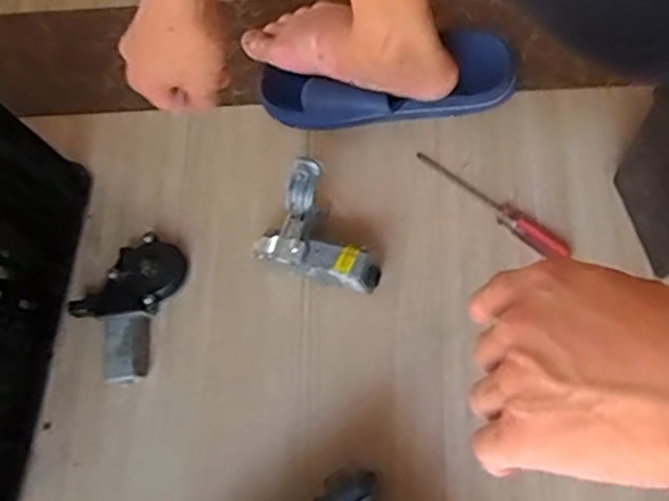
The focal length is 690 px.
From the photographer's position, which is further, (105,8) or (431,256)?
(105,8)

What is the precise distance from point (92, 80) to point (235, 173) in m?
0.226

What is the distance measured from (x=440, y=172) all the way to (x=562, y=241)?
0.154 metres

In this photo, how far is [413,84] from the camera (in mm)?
701

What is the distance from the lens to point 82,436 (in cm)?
70.4

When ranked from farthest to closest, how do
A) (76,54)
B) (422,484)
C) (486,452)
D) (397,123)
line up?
(76,54), (397,123), (422,484), (486,452)

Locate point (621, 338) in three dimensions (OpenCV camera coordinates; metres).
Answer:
(0.100, 0.031, 0.230)

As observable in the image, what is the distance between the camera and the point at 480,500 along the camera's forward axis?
0.652m

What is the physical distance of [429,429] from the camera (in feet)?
2.213

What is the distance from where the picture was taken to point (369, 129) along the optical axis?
76.3 centimetres

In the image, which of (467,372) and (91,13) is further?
(91,13)

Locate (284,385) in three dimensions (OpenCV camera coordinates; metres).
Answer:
(-0.047, 0.133, 0.700)

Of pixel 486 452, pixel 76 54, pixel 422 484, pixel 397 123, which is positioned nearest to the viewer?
pixel 486 452

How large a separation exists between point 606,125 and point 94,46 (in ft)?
2.030

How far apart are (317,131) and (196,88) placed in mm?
240

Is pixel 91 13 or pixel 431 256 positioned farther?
pixel 91 13

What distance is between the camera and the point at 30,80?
84.2 centimetres

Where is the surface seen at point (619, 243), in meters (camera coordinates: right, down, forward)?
(0.291, -0.007, 0.674)

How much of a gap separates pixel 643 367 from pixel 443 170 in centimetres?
54.2

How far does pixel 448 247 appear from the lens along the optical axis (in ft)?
2.349

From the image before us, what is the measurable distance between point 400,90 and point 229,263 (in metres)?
0.256

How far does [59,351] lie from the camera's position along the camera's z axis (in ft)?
2.407

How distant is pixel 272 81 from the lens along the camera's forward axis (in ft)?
2.557
